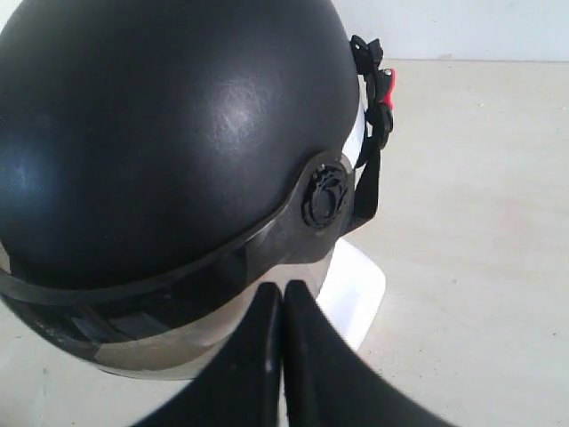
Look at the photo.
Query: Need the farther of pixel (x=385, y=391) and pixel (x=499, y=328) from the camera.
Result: Pixel (x=499, y=328).
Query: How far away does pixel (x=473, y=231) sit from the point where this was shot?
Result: 508mm.
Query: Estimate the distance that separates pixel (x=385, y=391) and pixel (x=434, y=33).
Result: 750mm.
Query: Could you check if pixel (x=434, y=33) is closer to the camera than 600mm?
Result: No.
